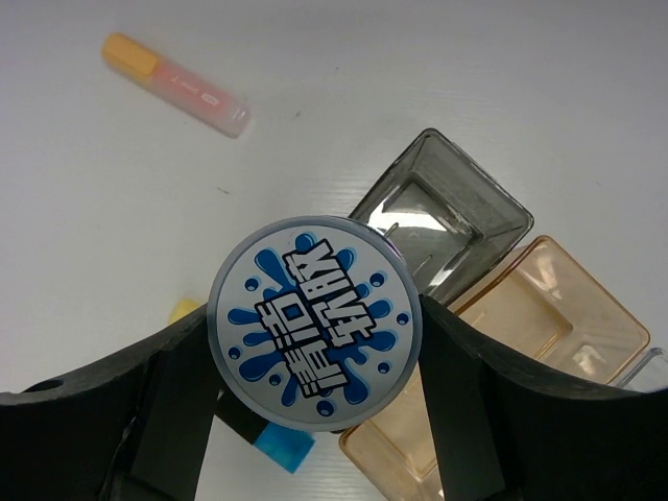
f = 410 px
sensor-to-pixel <461, 365> distance:
8.5 cm
sensor-to-pixel <588, 254> distance:
28.7 cm
sensor-to-pixel <411, 128> distance:
29.8 cm
sensor-to-pixel <338, 38> distance:
30.7 cm
sensor-to-pixel <17, 264> distance:
28.8 cm
sensor-to-pixel <483, 55> distance:
30.4 cm
pixel <496, 60> depth from viewpoint:
30.4 cm
pixel <338, 38> to pixel <17, 264> dist:
28.4 cm
